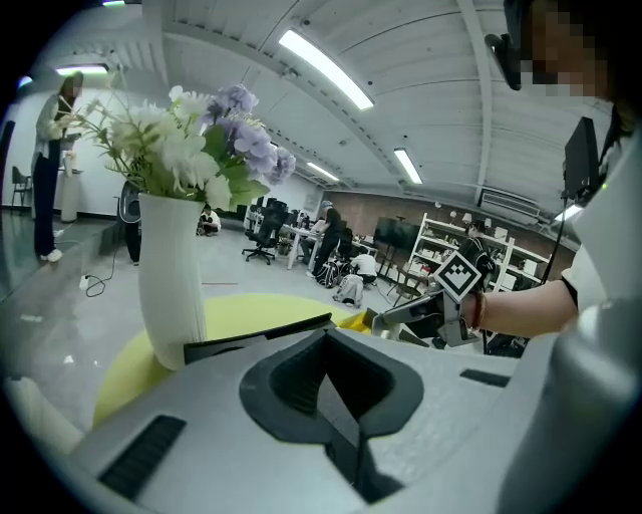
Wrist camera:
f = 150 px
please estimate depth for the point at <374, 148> 2698 millimetres.
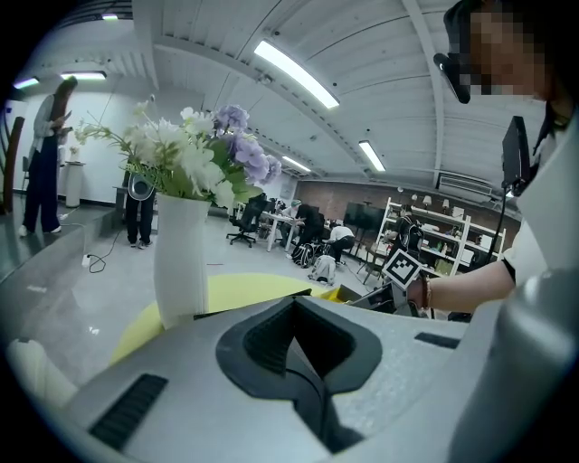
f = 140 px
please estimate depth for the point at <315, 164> 4930 millimetres.
